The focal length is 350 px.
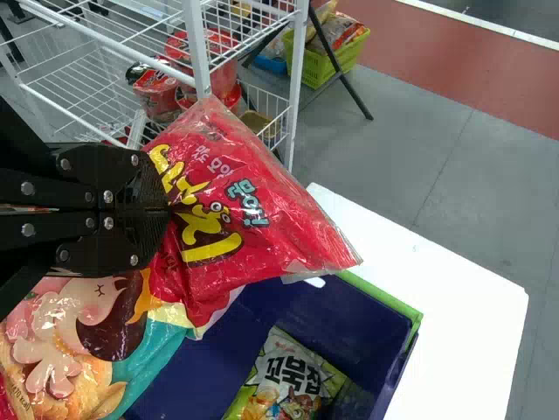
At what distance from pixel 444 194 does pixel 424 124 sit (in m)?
0.43

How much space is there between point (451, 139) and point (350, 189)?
24.21 inches

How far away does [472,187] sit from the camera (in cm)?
142.4

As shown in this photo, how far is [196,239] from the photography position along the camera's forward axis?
0.19m

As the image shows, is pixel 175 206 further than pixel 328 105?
No

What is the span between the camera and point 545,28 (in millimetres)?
2344

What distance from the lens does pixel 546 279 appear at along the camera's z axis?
1.19 meters

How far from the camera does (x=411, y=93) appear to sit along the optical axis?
179.7cm

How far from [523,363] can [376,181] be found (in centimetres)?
76.8

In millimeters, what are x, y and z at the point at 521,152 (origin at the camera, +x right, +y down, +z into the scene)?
(1099, -256, 1578)

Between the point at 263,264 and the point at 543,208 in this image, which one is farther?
the point at 543,208

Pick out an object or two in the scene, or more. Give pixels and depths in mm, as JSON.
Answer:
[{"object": "lime green basket", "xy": [354, 53], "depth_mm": 1683}]

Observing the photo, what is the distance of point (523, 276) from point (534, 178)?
1.780 ft

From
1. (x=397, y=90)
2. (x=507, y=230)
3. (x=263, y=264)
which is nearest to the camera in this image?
(x=263, y=264)

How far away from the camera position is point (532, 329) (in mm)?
1077

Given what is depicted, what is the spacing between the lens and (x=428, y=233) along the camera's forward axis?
4.164 ft

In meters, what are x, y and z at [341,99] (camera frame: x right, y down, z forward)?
(0.288, -0.543, 1.718)

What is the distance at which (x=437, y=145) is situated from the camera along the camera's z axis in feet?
5.14
